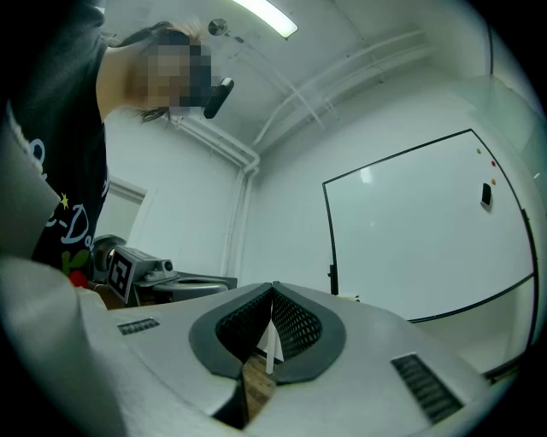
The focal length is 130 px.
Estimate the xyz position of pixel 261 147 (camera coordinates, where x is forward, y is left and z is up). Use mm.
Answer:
(2219, 232, 1291)

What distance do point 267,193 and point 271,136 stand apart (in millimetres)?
1005

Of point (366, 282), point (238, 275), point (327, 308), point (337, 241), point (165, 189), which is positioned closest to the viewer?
point (327, 308)

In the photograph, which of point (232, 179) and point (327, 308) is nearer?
point (327, 308)

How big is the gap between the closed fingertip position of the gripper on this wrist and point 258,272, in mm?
1643

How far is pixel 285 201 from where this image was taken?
166.3 centimetres

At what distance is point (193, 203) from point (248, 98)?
1.798m

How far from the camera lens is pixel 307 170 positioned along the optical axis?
61.82 inches

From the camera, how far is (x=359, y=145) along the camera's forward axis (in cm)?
112.7

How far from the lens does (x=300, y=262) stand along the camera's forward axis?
1.233m

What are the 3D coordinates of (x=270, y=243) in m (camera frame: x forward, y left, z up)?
(1.615, 0.051, -0.341)

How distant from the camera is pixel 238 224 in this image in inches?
68.78

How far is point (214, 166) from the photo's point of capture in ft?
5.617

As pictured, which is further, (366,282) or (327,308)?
(366,282)

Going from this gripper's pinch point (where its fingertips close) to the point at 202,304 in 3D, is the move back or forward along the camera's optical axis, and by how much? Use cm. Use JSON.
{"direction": "back", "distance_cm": 4.0}

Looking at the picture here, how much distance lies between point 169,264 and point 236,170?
2.047 metres

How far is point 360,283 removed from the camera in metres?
0.511

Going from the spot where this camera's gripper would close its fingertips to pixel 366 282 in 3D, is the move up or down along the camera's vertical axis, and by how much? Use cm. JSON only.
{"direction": "down", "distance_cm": 25.8}

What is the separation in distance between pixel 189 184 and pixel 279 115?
5.811 ft

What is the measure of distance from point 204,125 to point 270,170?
1.233m

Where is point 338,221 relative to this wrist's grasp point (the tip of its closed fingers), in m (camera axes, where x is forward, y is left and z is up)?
(0.584, -0.372, 0.027)

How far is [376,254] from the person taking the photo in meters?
0.504

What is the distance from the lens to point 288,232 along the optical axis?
147.1cm

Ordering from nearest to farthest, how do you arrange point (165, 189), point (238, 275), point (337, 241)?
point (337, 241)
point (165, 189)
point (238, 275)

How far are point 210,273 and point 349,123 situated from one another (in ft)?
8.101

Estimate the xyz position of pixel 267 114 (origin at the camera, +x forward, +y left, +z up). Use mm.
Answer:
(1837, 124, 1714)
